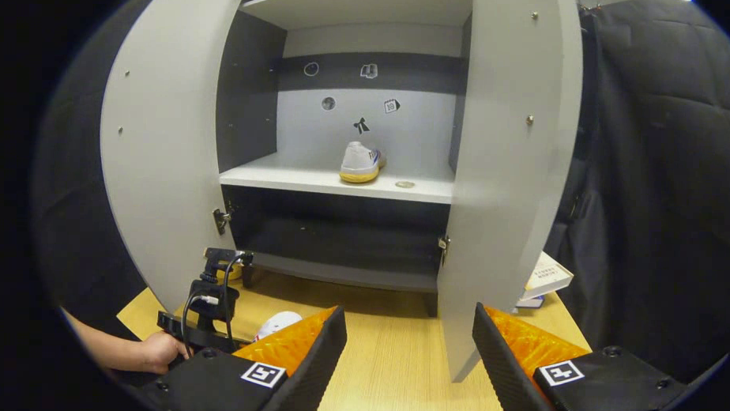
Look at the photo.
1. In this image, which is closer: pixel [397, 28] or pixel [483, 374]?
pixel [483, 374]
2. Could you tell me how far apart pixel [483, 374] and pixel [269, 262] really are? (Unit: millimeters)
488 millimetres
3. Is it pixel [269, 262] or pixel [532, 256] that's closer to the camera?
pixel [532, 256]
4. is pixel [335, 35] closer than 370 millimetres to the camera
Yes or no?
no
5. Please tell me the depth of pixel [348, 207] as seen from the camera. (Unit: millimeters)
741 millimetres
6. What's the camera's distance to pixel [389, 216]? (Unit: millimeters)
724 millimetres
